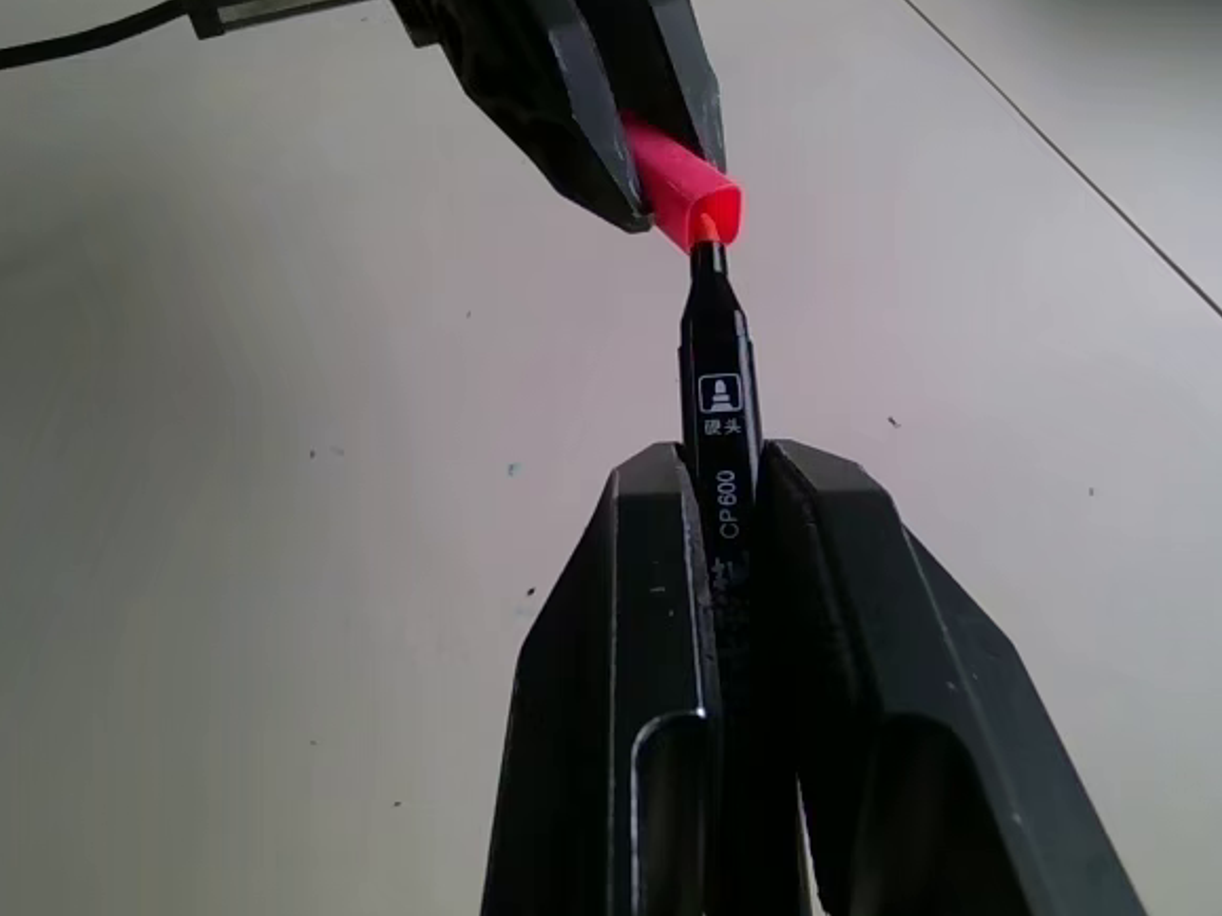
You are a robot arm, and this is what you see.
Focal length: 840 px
Q1. If you measured the cap with a tape, what would you get along its longest side in centimeters?
A1. roughly 1.8 cm

Q2. How far should the jaws open to grab the cap in centimeters?
A2. roughly 1.1 cm

Q3. Let me check the distance from the dark marker to the cap. Use centimeters.
A3. roughly 3.4 cm

